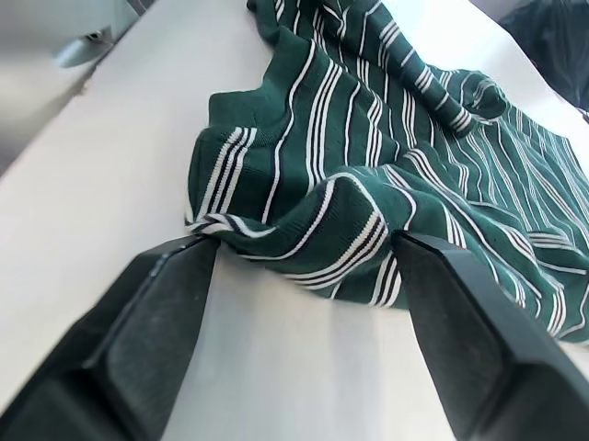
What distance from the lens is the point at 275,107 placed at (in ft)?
0.45

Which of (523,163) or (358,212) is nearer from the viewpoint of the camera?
(358,212)

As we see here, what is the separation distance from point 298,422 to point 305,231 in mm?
63

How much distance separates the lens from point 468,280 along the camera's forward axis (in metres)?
0.06

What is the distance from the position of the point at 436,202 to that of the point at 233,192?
8.4 cm

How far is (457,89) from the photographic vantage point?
27.1 centimetres

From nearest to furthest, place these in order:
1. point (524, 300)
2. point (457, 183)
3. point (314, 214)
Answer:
point (314, 214) → point (524, 300) → point (457, 183)

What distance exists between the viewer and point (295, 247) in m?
0.09

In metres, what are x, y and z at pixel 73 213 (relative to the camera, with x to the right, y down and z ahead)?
(-0.071, -0.006, 0.088)

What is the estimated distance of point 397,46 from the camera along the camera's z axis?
0.20 m

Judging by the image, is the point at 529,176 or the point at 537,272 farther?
the point at 529,176

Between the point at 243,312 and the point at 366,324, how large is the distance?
0.179 feet

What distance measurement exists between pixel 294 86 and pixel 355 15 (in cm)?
9.9

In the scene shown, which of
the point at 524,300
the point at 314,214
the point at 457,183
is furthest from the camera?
the point at 457,183

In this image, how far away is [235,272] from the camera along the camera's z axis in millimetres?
104

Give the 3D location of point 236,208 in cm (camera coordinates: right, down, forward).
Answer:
(-2.2, -0.9, 10.1)

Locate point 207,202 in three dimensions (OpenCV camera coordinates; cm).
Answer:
(-3.2, -1.0, 9.8)

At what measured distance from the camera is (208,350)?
0.293 feet

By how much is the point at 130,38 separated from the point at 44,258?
10.9cm

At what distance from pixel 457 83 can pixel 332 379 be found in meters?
0.30

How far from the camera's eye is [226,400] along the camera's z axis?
0.09 metres

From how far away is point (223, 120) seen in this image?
0.379ft

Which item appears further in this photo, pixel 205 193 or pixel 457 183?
pixel 457 183
